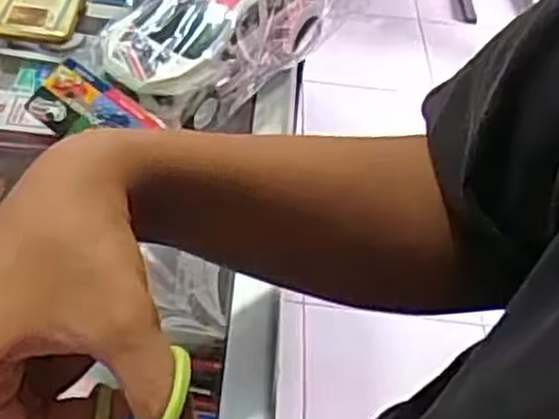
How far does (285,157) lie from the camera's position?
0.38m

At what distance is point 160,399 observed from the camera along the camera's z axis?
11.44 inches

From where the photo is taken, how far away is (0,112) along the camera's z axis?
0.76 meters

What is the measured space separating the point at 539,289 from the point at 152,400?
157 mm

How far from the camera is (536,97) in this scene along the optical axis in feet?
1.12

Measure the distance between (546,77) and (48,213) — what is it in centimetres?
21.4

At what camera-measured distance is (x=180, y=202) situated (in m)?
0.34

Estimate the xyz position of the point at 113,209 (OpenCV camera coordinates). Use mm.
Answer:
(-66, 0, 305)

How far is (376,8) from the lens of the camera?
97.05 inches

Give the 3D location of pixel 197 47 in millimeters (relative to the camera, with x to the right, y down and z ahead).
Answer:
(-56, -111, 518)

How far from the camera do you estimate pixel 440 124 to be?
0.41m

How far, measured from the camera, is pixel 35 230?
298 mm

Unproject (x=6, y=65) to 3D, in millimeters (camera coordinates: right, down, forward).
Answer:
(-314, -164, 854)

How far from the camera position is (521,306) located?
335mm
